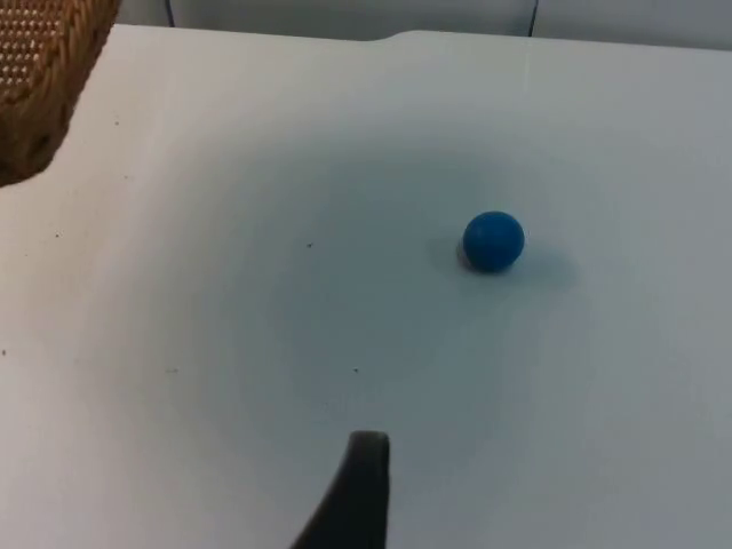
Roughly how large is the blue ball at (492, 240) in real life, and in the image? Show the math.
Actual size ≈ 4.5 cm
Endpoints: (470, 263), (515, 218)
Size in the image = sqrt((515 - 470)^2 + (263 - 218)^2) = 64 px
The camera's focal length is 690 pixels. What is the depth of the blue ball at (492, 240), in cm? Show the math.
Distance from the camera = focal length * actual size / size in the image = 690 * 4.5 / 64 = 48.5 cm
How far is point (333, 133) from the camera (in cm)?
62.5
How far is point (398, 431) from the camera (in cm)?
42.9
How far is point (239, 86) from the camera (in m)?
0.671
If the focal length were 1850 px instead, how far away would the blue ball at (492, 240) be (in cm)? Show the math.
Distance from the camera = focal length * actual size / size in the image = 1850 * 4.5 / 64 = 130.1 cm
